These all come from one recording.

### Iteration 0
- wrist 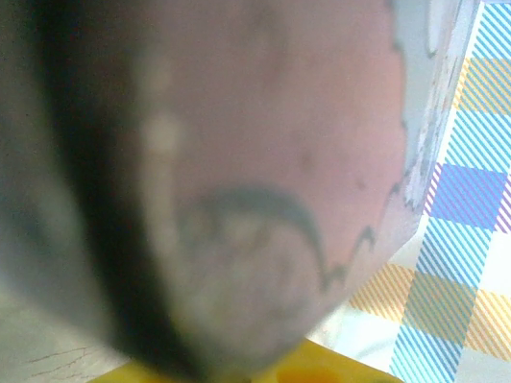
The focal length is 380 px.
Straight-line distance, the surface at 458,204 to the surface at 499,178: 6.7 centimeters.
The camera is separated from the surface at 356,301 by 63.1 centimeters.
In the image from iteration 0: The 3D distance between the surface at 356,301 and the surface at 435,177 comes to 23.8 centimeters.

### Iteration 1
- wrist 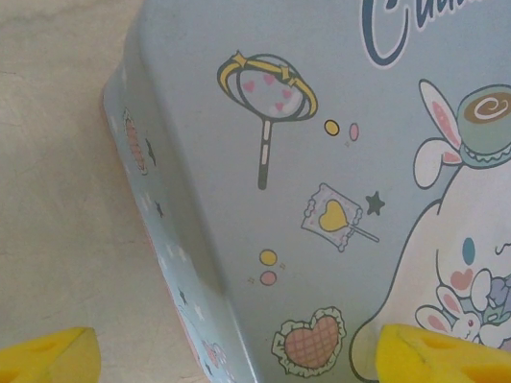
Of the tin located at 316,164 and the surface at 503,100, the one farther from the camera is the surface at 503,100.
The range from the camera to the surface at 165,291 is 14.1 centimeters.
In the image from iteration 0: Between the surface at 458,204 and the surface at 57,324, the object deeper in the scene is the surface at 458,204.
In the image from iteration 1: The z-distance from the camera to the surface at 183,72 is 6.7 centimeters.
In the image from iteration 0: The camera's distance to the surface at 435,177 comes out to 61.9 centimeters.
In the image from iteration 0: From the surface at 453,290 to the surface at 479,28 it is 42.1 centimeters.
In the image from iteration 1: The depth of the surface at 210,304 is 8.6 centimeters.
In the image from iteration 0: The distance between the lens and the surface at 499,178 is 58.5 centimeters.
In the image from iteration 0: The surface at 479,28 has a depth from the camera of 63.2 centimeters.
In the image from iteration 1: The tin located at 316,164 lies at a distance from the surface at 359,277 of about 2.9 centimeters.
